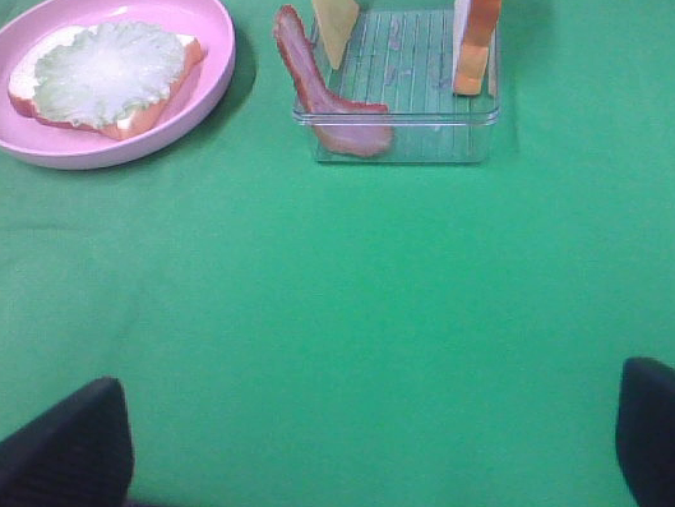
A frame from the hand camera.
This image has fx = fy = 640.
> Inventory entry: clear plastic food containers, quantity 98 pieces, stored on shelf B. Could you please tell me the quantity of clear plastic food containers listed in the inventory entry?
98 pieces
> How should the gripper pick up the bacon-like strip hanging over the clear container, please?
Pinch it gently and lift slowly.
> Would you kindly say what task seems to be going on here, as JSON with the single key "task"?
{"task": "assembling a sandwich"}
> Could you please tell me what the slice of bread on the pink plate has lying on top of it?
A pale green, frilly lettuce leaf is lying on top of the bread.
> In three-dimensional space, how far apart are the plate at pixel (211, 21) and pixel (597, 400)? Roughly is fine.
406 mm.
